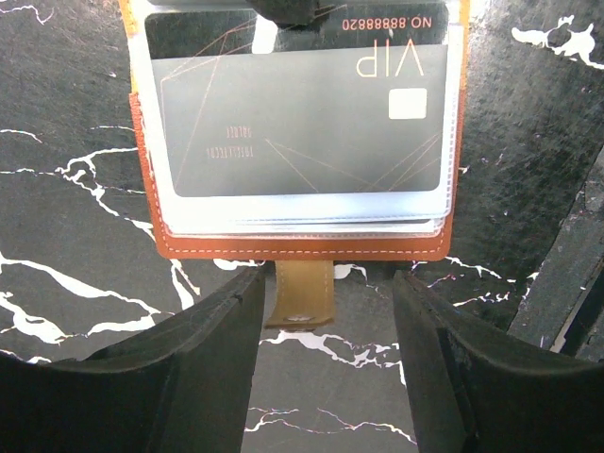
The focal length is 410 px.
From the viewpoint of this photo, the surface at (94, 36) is 5 inches away.
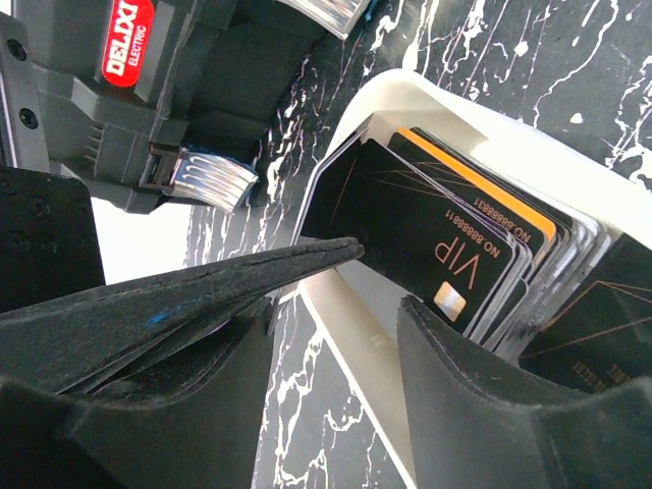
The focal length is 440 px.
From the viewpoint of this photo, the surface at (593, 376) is 5 inches away.
